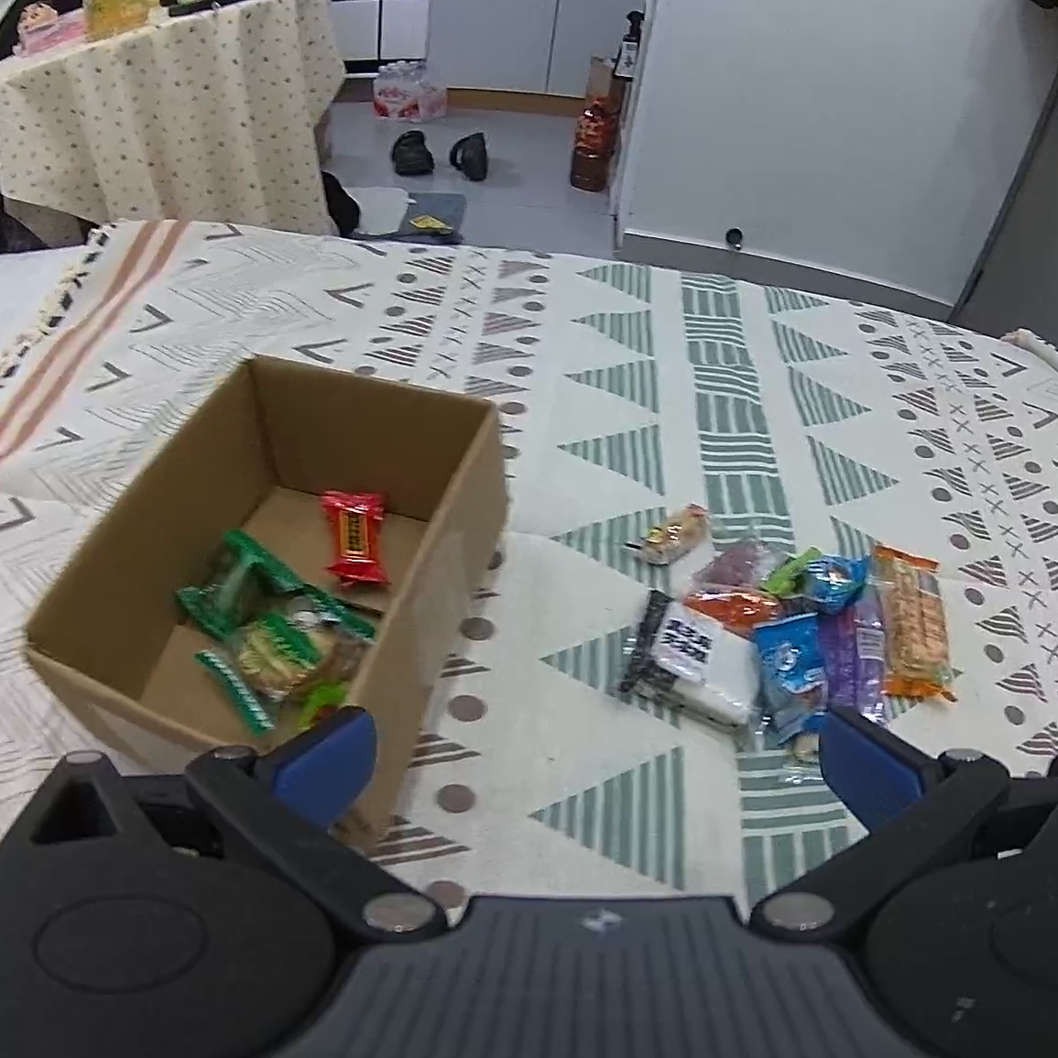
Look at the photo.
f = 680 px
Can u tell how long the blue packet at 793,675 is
57 millimeters.
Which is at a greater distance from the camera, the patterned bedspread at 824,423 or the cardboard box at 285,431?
The patterned bedspread.
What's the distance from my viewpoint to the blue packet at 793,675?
318 millimeters.
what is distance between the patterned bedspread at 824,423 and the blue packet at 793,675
264 millimeters.
